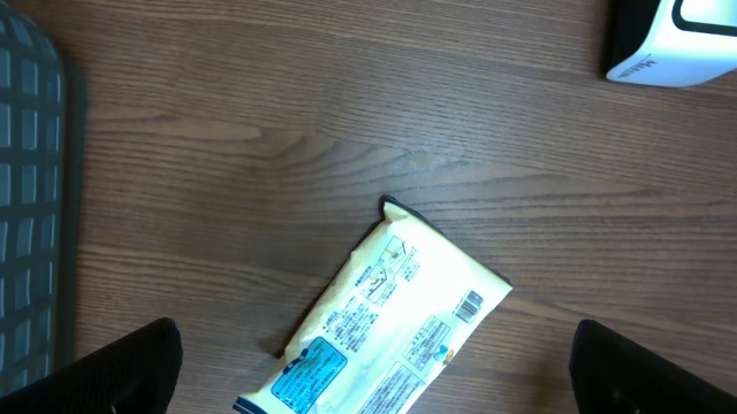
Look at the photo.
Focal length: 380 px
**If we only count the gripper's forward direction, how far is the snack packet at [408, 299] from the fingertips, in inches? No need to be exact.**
7 inches.

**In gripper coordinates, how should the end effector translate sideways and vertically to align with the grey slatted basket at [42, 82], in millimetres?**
Left: 225 millimetres, up: 38 millimetres.

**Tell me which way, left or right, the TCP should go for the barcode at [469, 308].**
Right.

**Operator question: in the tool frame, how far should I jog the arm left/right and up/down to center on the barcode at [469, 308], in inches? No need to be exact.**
Right: 3 inches, down: 5 inches.

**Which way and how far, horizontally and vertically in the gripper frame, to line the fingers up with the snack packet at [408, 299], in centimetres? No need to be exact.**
Right: 3 centimetres, down: 14 centimetres.

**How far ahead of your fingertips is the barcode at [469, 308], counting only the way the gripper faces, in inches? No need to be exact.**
7 inches.

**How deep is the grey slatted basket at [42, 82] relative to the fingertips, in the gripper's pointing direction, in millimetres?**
195 millimetres.

